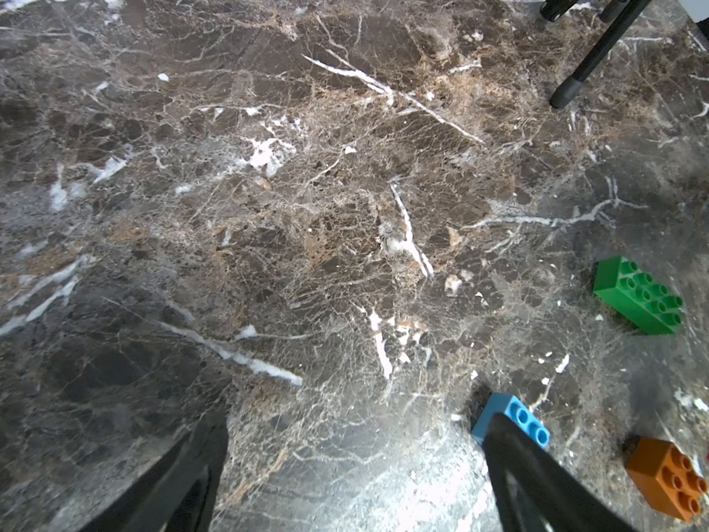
[request] How far do you reckon the spot at x=496, y=29 is from the spot at x=501, y=227, in cm?
[reply] around 22.4 centimetres
[request] Do you think the spot at x=230, y=416 or the spot at x=294, y=91 is closer to the camera?
[reply] the spot at x=230, y=416
[request] Looking at this photo, is the spot at x=501, y=227 or the spot at x=72, y=305 farther from where the picture was taken?
[reply] the spot at x=501, y=227
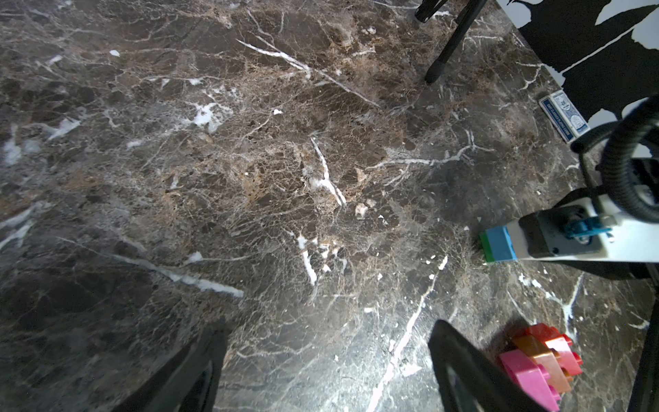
[request] How far do you reckon the spot at x=433, y=145 is from the spot at x=285, y=311, in cm?
[reply] around 25.3 centimetres
[request] Do you think the spot at x=433, y=145 or the spot at x=285, y=311 is closer to the camera?
[reply] the spot at x=285, y=311
[request] Looking at this photo, is the spot at x=145, y=38 or the spot at x=126, y=204 farther from where the picture was taken?
[reply] the spot at x=145, y=38
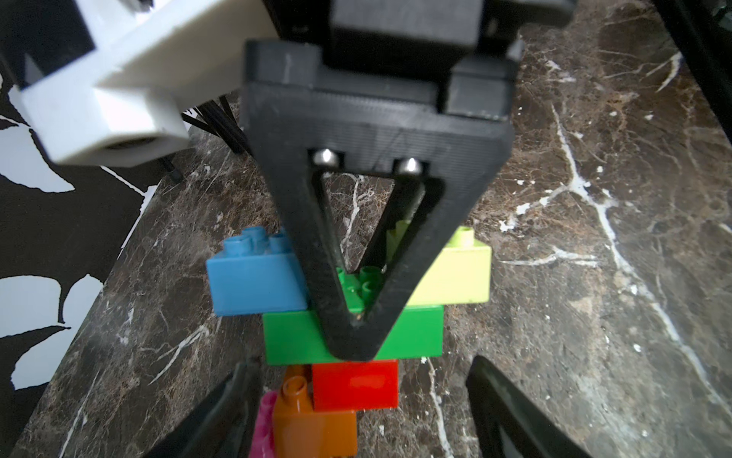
[request] How far do you reckon the spot at x=319, y=74 is from the spot at x=132, y=413, in cm?
[reply] around 39.0 centimetres
[request] Do you think the spot at x=319, y=74 or the spot at x=649, y=73 is closer to the camera?
[reply] the spot at x=319, y=74
[request] Looking at this photo, is the spot at x=83, y=27 or the spot at x=132, y=413 farther from where the picture was taken?
[reply] the spot at x=132, y=413
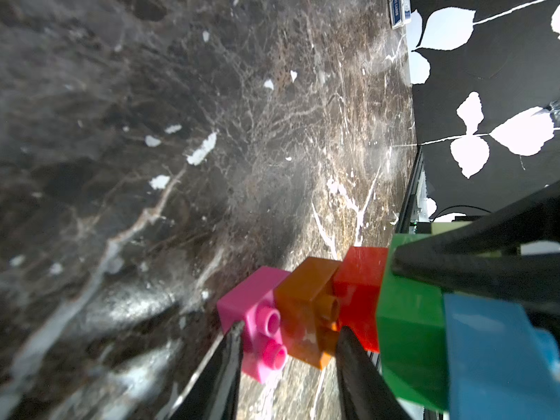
[request] How far do you reckon the spot at x=301, y=375 is from the spot at x=404, y=327, in cm?
[reply] around 11.0 centimetres
[request] Do you think the spot at x=274, y=189 or the spot at x=460, y=109 is closer to the camera?
[reply] the spot at x=274, y=189
[request] Looking at this photo, is the spot at x=301, y=375 or the spot at x=150, y=226 farther from where the picture was taken?
[reply] the spot at x=301, y=375
